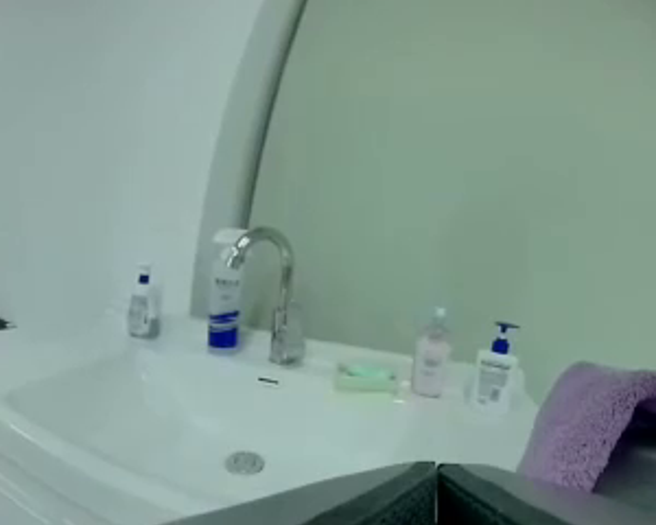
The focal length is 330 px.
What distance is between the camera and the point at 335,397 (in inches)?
22.16

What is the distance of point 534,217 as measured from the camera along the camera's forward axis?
775 mm

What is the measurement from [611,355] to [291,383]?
0.898 metres

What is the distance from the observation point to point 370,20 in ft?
2.948

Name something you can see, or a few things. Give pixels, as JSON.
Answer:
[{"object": "glossy white sink", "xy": [125, 397]}]

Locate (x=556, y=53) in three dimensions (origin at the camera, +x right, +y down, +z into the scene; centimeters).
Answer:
(63.2, -66.7, 76.4)

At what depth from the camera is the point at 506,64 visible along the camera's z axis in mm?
801

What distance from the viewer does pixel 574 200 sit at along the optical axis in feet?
2.456

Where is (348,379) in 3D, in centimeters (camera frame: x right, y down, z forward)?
(3.0, 20.6, 56.8)

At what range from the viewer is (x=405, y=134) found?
2.826 feet

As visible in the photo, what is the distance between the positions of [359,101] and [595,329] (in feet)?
3.097

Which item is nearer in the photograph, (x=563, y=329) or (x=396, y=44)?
(x=563, y=329)

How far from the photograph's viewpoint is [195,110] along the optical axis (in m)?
0.811

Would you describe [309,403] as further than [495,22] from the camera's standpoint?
No

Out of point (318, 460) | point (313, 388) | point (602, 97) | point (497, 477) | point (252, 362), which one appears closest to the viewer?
point (497, 477)

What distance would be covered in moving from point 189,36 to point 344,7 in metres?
0.452

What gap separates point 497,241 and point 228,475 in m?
0.798

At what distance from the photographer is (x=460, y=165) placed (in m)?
0.825
